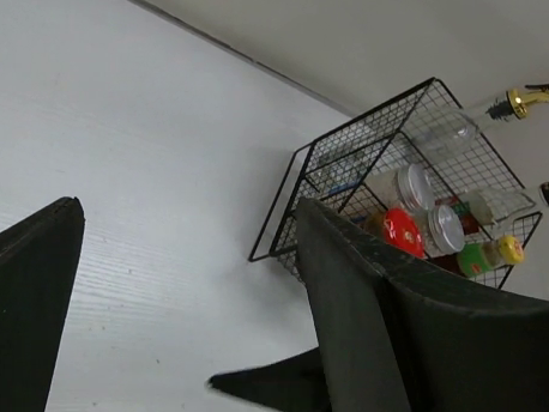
For the fingers to line up with the jar at (402, 187), the hand should shift 22.2cm to the right.
The z-distance from the camera to the jar at (402, 187) is 51.7cm.
